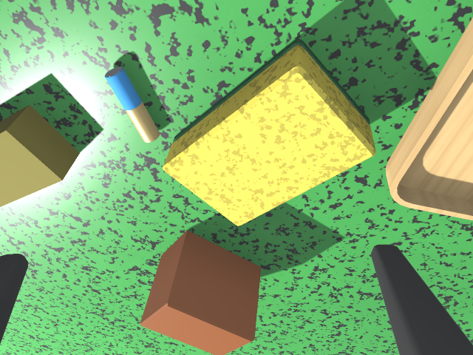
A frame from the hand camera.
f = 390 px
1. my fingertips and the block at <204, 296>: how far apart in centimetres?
16.0
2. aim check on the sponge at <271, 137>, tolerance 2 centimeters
no
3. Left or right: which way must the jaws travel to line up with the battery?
left
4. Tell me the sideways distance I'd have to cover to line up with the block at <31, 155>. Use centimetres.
10.4 to the left
